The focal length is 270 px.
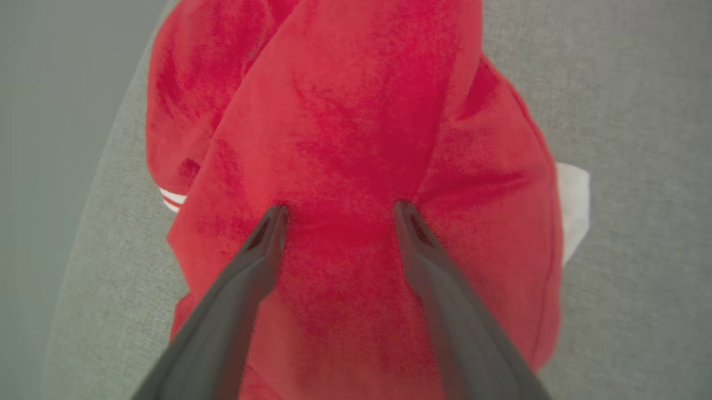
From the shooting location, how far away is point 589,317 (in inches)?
5.00

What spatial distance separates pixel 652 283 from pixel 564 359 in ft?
0.193

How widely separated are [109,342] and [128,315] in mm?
22

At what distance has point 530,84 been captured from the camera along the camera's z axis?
15.3 centimetres

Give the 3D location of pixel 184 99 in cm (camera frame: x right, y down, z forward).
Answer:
(-8.7, -4.7, 13.8)

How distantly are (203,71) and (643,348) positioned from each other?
0.857 feet

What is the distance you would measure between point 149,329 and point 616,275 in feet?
0.856

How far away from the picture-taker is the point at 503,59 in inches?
6.23

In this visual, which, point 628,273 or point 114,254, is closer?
point 628,273

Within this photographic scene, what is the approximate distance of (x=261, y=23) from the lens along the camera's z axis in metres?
0.142

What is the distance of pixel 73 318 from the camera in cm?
16.7

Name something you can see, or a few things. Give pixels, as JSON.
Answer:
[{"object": "garment", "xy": [356, 139]}]

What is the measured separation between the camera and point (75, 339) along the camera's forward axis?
166 mm

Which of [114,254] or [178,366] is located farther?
[114,254]

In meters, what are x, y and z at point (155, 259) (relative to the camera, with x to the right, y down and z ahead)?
(-0.124, 0.043, 0.166)

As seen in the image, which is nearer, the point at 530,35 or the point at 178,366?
the point at 178,366

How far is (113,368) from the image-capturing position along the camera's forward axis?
0.524 ft

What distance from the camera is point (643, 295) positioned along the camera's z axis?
4.94 inches
